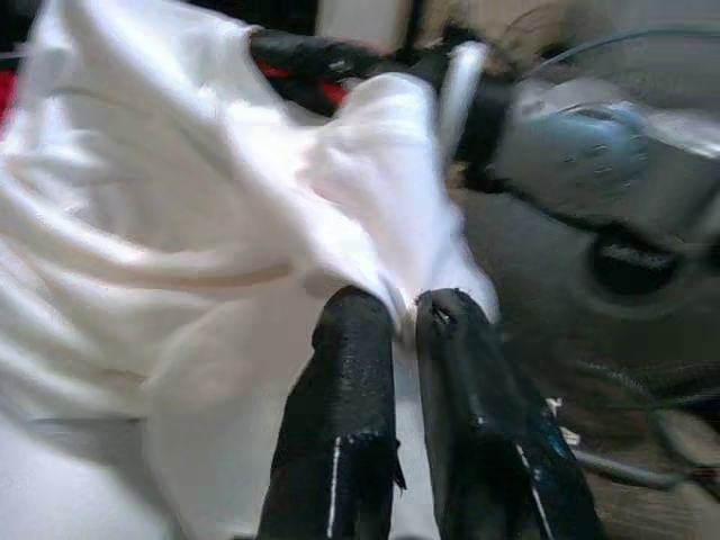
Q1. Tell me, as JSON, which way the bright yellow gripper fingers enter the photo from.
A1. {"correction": "The gripper fingers are black, not bright yellow", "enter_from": "bottom"}

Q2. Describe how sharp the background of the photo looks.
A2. Blurry, with motion blur

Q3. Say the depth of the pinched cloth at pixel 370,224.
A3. 113 millimeters.

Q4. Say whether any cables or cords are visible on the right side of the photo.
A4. Yes, some are visible

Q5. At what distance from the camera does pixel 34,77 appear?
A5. 266 millimeters.

